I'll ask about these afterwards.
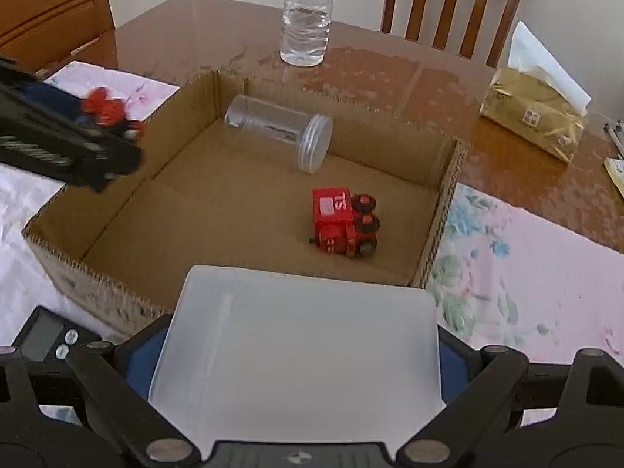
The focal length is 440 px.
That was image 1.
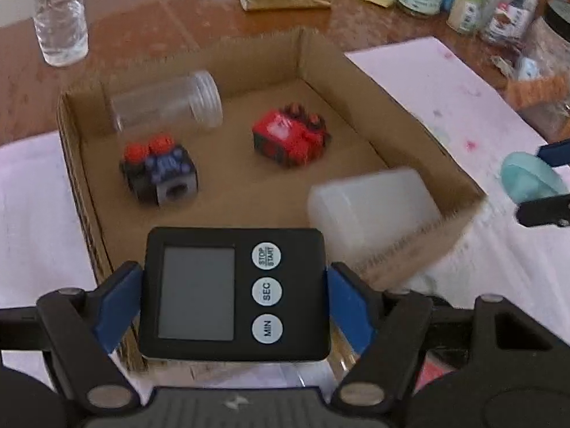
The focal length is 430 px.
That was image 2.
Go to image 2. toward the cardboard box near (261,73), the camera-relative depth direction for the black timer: farther
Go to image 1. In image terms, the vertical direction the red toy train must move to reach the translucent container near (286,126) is up.
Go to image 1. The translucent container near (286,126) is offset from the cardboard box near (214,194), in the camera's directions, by 6.1cm right, 6.0cm up and 0.2cm forward.
